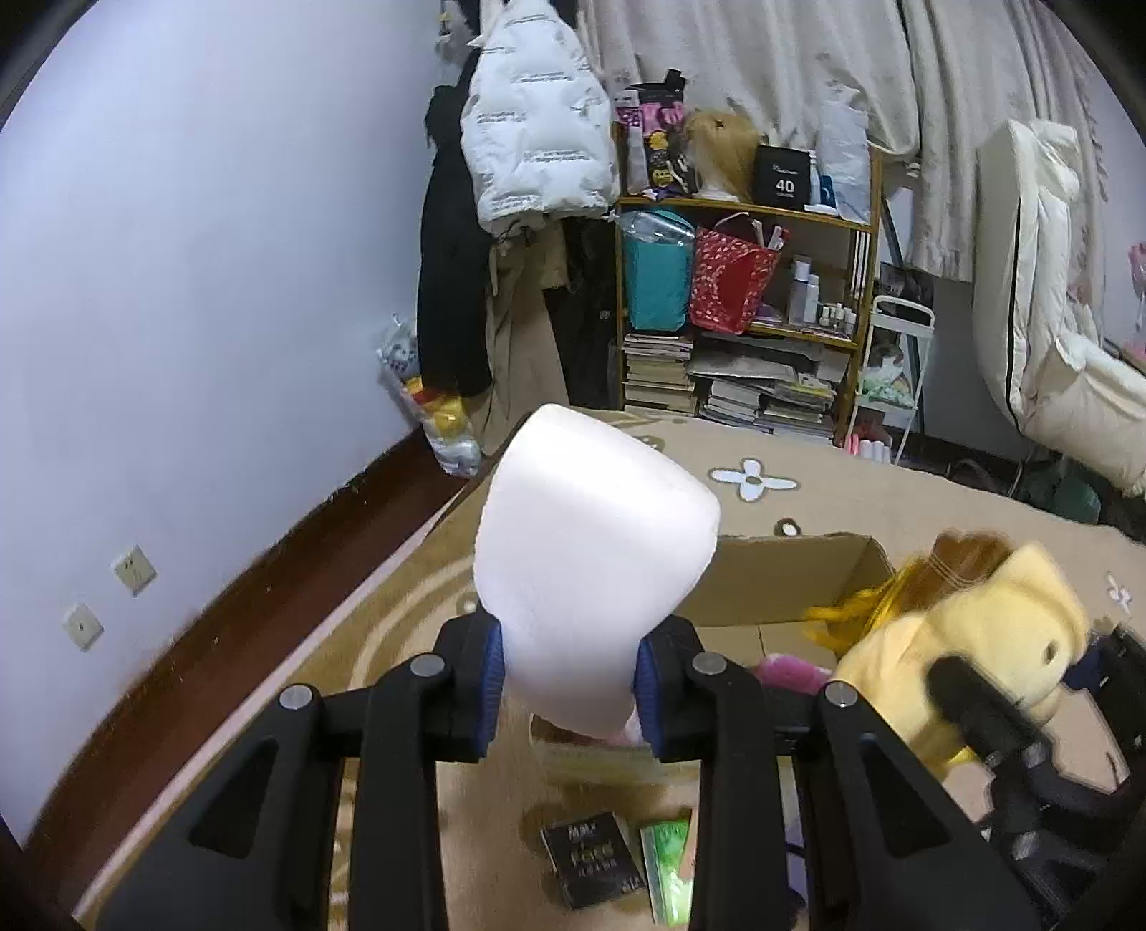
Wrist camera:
1. Measured side to side, is the white soft foam block larger than 9 centimeters?
[A] Yes [B] No
B
2. Is the green packet nearer the camera than the white soft foam block, or is it the reverse?
[A] the green packet [B] the white soft foam block
B
3. From the camera, how far is the cardboard box located at (753, 593)?
[A] 10.1 centimeters [B] 31.2 centimeters [C] 17.8 centimeters [D] 54.6 centimeters
B
